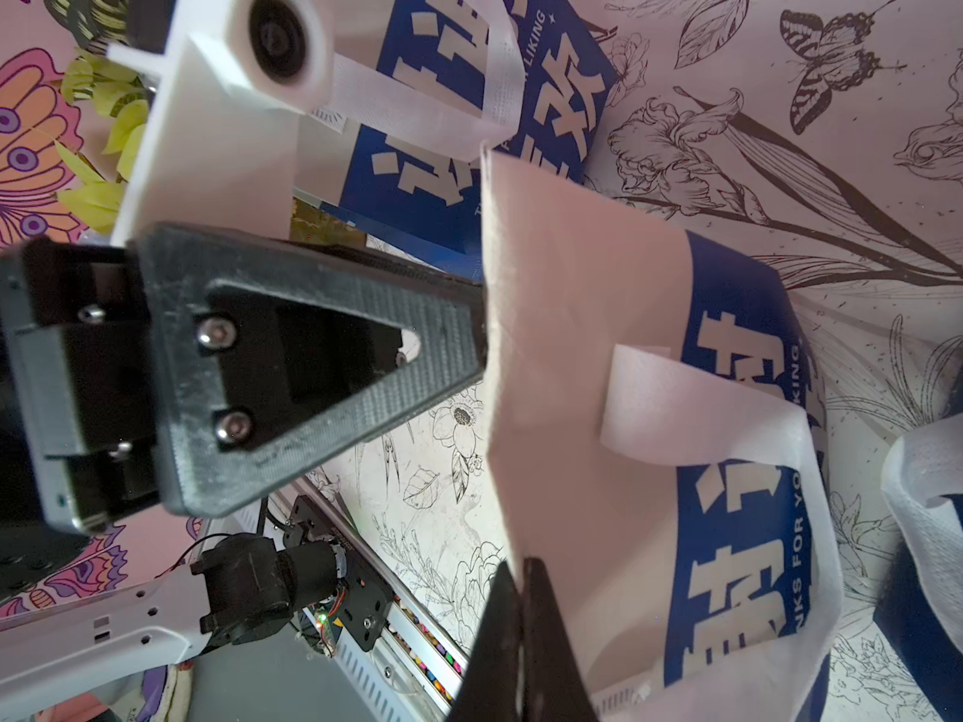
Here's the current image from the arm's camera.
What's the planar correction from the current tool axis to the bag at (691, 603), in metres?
0.059 m to the right / 0.047 m down

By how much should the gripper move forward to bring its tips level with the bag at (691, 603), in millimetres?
28 mm

